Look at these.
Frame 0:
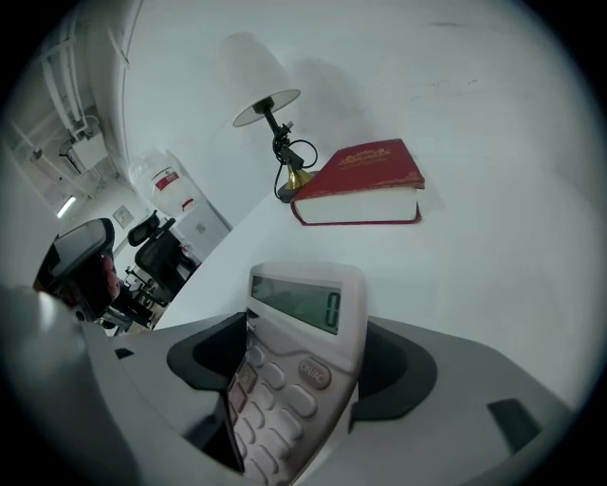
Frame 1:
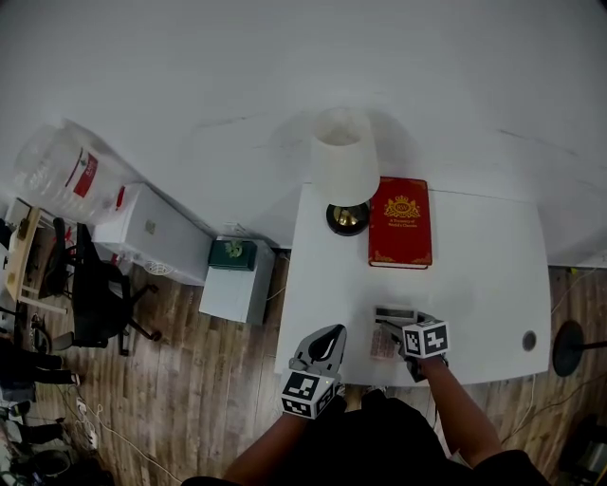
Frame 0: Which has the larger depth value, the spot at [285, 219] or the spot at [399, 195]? the spot at [285, 219]
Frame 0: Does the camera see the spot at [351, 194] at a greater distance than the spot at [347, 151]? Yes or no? no
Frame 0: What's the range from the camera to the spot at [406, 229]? 15.1 centimeters
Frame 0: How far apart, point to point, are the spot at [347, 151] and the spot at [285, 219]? 23.4 centimeters
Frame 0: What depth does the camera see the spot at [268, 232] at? 28.2 centimeters
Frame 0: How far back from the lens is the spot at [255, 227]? 32.3 centimeters
